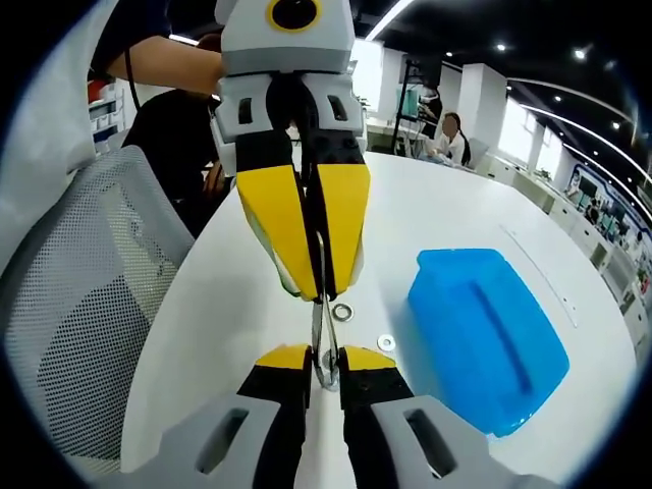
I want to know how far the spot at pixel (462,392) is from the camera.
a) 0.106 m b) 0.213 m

a)

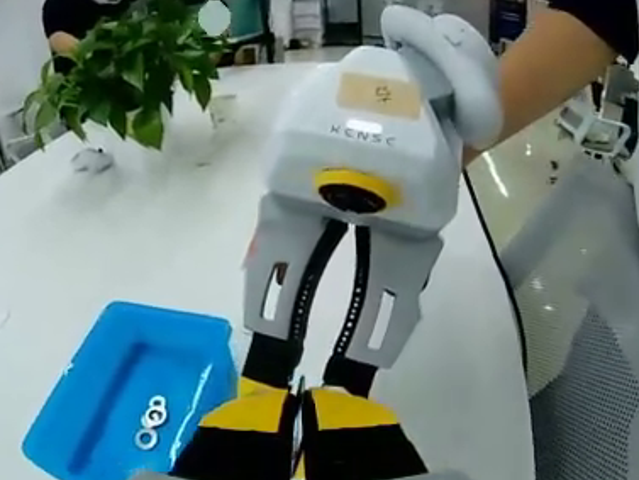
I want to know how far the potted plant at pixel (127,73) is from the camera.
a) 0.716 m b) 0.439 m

b)

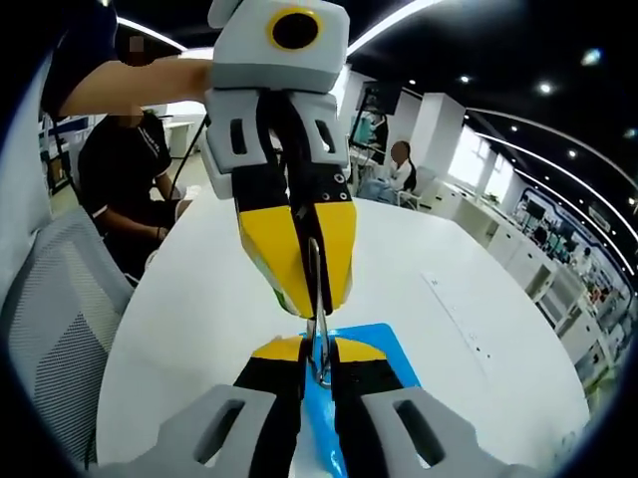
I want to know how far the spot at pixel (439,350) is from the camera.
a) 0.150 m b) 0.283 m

b)

